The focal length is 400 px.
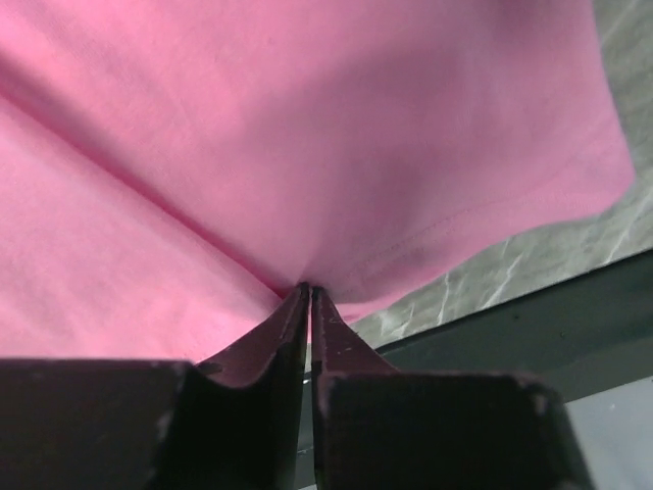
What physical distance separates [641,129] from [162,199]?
5.92 inches

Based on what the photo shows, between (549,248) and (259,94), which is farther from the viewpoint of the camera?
(549,248)

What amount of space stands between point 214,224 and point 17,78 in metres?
0.058

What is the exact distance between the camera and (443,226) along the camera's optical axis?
0.440ft

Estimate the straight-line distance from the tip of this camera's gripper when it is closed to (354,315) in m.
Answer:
0.023

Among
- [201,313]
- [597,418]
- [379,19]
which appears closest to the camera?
[379,19]

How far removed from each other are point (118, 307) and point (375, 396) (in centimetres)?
13.4

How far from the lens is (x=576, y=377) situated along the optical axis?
22.7cm

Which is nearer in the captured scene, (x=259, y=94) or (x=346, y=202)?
(x=259, y=94)

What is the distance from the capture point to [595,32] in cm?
10.2

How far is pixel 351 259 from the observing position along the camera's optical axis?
0.454ft

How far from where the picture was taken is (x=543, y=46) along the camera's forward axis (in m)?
0.099

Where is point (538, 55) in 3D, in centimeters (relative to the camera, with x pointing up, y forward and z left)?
(4.9, 10.0, -5.4)

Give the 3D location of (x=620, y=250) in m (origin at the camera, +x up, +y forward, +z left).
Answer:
(-0.001, 0.164, -0.123)

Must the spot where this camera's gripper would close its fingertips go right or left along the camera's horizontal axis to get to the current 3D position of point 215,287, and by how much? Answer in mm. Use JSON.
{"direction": "left", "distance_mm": 31}

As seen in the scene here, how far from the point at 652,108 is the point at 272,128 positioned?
11.7 cm

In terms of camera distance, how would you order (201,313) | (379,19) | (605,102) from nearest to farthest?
1. (379,19)
2. (605,102)
3. (201,313)

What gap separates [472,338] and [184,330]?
12.9 cm

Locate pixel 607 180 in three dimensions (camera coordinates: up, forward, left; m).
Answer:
(0.023, 0.135, -0.096)

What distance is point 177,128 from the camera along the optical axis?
0.103 m

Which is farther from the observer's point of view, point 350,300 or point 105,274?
point 350,300

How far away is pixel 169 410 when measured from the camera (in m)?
0.031

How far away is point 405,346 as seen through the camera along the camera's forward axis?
186 millimetres

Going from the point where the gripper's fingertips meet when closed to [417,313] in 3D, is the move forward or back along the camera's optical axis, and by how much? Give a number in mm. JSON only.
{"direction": "forward", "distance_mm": 24}

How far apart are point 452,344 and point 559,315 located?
0.052 meters

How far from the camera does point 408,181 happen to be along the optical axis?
0.395ft

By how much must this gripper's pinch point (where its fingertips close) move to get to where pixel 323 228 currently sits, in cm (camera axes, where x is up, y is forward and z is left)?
(2.4, -2.1, -0.6)
